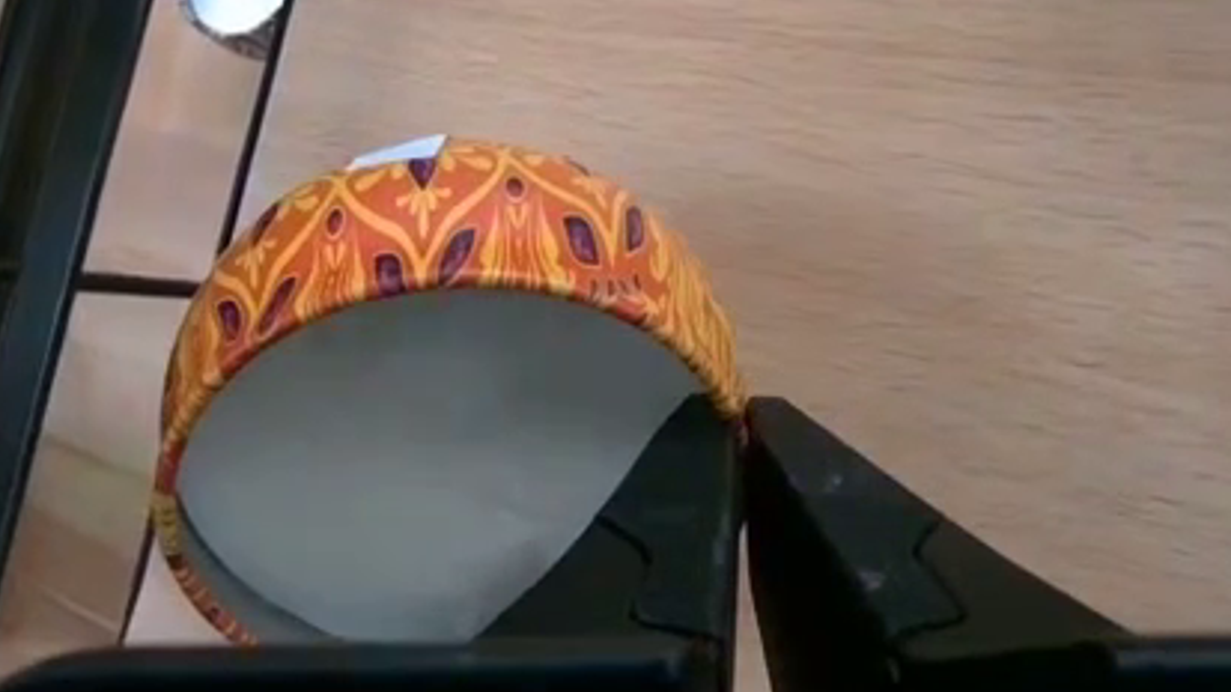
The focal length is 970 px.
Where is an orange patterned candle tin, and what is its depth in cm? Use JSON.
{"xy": [451, 335], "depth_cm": 10.4}
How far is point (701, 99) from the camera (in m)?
0.140
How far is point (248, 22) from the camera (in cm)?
31.6
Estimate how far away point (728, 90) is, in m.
0.139
